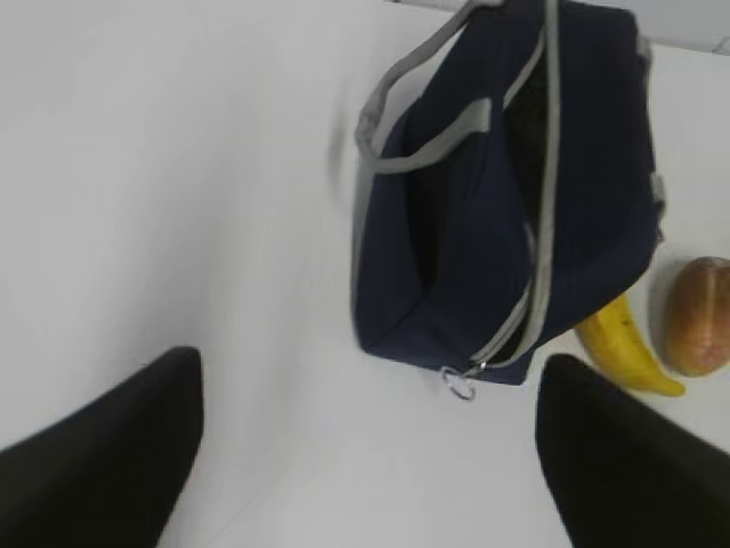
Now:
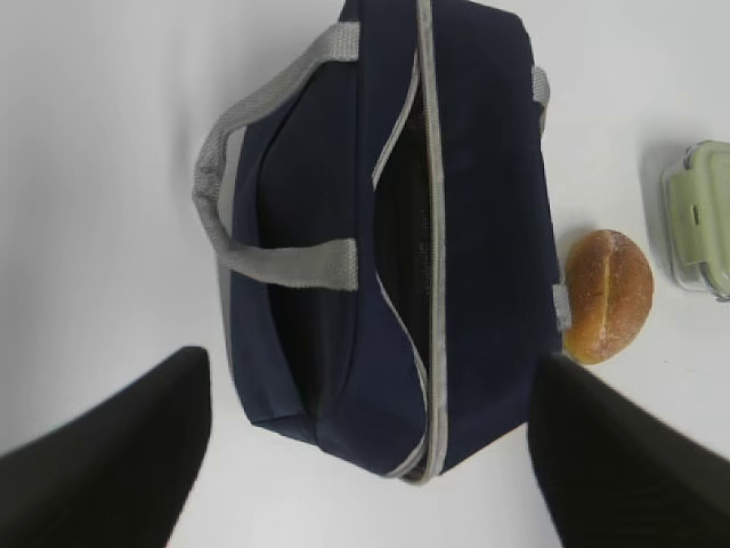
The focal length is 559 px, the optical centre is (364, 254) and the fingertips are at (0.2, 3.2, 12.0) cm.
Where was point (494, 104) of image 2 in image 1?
[603, 51]
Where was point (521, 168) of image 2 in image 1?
[627, 92]
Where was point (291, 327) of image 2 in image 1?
[417, 220]
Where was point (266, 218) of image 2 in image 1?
[404, 145]
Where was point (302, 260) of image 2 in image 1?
[441, 139]
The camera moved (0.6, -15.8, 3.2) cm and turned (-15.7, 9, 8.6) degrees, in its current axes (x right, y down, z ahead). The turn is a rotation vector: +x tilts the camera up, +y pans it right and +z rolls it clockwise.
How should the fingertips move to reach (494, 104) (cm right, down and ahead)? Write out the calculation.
In image 1: (603, 51)
Lens distortion: small
Corrected for the turn = (603, 51) rotated by (15.7, -9, -8.6) degrees = (486, -162)
Parallax in y = -162 - 104 = -266 px
Pixels from centre = -162 - 254 = -416 px
Depth = (focal length * move down - pixels from centre * move ahead) / parallax = (559 * (-15.8) - (-416) * 3.2) / (-266) = (-8832.2 - (-1331.2)) / (-266) = -7501 / (-266) = 28.2 cm
Right of the camera = (x - centre x) * depth / focal length = (494 - 364) * 28.2 / 559 = 6.6 cm
Down from the camera = (y - centre y) * depth / focal length = (104 - 254) * 28.2 / 559 = -7.6 cm
From the fingertips = (right, down, depth) - fingertips = (6.6, -7.6, 28.2) - (0.2, 3.2, 12.0) = (6.4, -10.8, 16.2) cm
Between the fingers? no
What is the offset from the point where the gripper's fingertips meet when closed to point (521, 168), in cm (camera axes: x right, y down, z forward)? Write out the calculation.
In image 1: (627, 92)
Lens distortion: small
Corrected for the turn = (627, 92) rotated by (15.7, -9, -8.6) degrees = (513, -113)
Parallax in y = -113 - 168 = -281 px
Pixels from centre = -113 - 254 = -367 px
Depth = (focal length * move down - pixels from centre * move ahead) / parallax = (559 * (-15.8) - (-367) * 3.2) / (-281) = (-8832.2 - (-1174.4)) / (-281) = -7657.8 / (-281) = 27.3 cm
Right of the camera = (x - centre x) * depth / focal length = (521 - 364) * 27.3 / 559 = 7.7 cm
Down from the camera = (y - centre y) * depth / focal length = (168 - 254) * 27.3 / 559 = -4.2 cm
From the fingertips = (right, down, depth) - fingertips = (7.7, -4.2, 27.3) - (0.2, 3.2, 12.0) = (7.5, -7.4, 15.3) cm
Between the fingers? no
